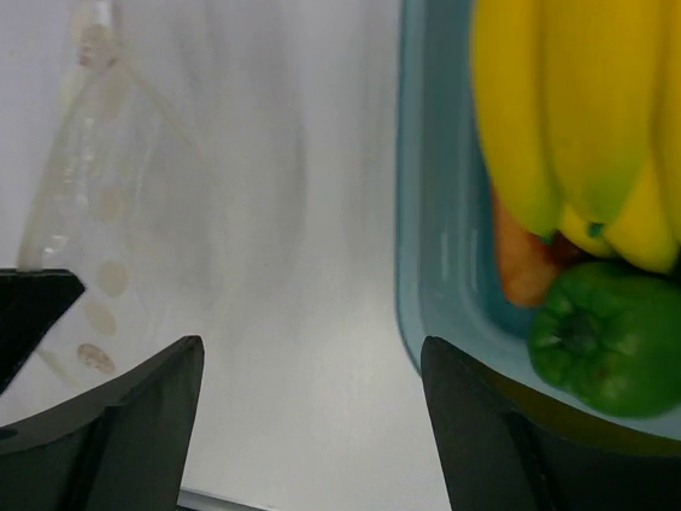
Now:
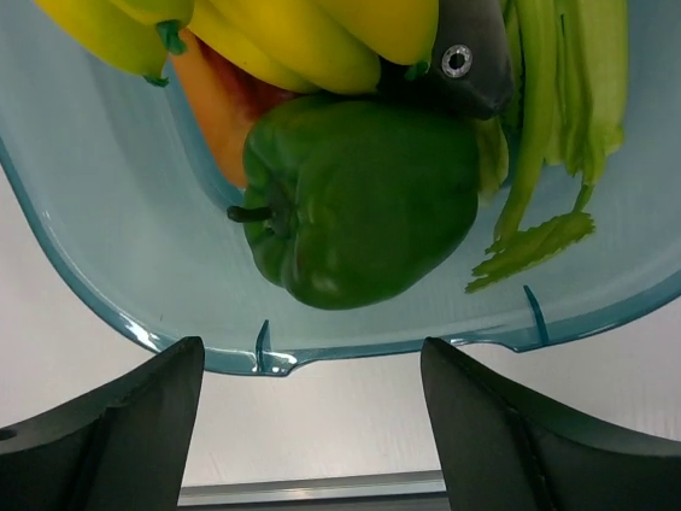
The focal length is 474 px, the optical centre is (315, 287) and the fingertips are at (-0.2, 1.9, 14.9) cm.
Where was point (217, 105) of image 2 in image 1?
[523, 246]
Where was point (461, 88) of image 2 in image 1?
out of view
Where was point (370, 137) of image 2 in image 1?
[670, 307]
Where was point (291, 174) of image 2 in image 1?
[607, 315]
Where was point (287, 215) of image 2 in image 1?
[588, 340]
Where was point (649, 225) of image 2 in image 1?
out of view
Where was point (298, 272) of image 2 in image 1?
[594, 383]
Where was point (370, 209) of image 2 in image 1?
[662, 354]
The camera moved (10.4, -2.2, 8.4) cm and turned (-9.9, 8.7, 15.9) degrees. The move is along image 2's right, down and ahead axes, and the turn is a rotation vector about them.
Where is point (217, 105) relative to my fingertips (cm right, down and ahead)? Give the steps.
Same point in image 1: (523, 246)
Lens distortion: small
Corrected for the turn = (523, 246) rotated by (9.9, -8.7, -15.9) degrees = (419, 121)
Shift in x = 419 - 217 = 202 px
Pixels from centre = 419 - 315 = 104 px
Depth = (focal length * move right - pixels from centre * move ahead) / shift = (474 * 10.4 - 104 * 8.4) / 202 = (4929.6 - 873.6) / 202 = 4056 / 202 = 20.1 cm
Right of the camera = (x - centre x) * depth / focal length = (217 - 315) * 20.1 / 474 = -4.2 cm
Down from the camera = (y - centre y) * depth / focal length = (105 - 287) * 20.1 / 474 = -7.7 cm
Offset = (right, down, depth) - fingertips = (-4.2, -7.7, 20.1) - (-0.2, 1.9, 14.9) = (-4.0, -9.6, 5.2) cm
Would closing now pinch that exact spot? no
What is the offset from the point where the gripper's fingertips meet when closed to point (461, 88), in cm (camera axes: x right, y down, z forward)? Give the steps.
Same point in image 1: out of view, so can't triangulate
Estimated depth: about 15.9 cm
Right of the camera = (x - centre x) * depth / focal length = (461 - 315) * 15.9 / 474 = 4.9 cm
Down from the camera = (y - centre y) * depth / focal length = (88 - 287) * 15.9 / 474 = -6.7 cm
Offset = (right, down, depth) - fingertips = (4.9, -6.7, 15.9) - (-0.2, 1.9, 14.9) = (5.1, -8.6, 1.0) cm
Would closing now pinch that exact spot? no
